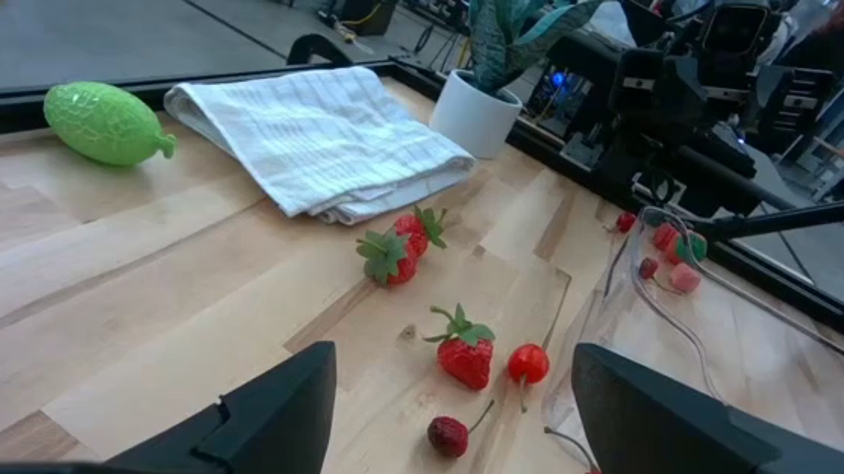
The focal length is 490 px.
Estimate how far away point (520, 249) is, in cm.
40.0
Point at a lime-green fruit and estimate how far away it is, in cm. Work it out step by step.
Location: (102, 121)
Endpoints: (92, 158), (126, 92)
Span in the image = √((126 - 92)² + (158 - 92)²) = 74 px
True span ≈ 4.6 cm
Distance from the camera = focal length · true span / span in the image = 490 · 4.6 / 74 = 30.5 cm
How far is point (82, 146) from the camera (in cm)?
29.1
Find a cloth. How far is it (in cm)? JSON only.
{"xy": [278, 126], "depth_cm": 39.5}
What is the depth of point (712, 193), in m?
0.686
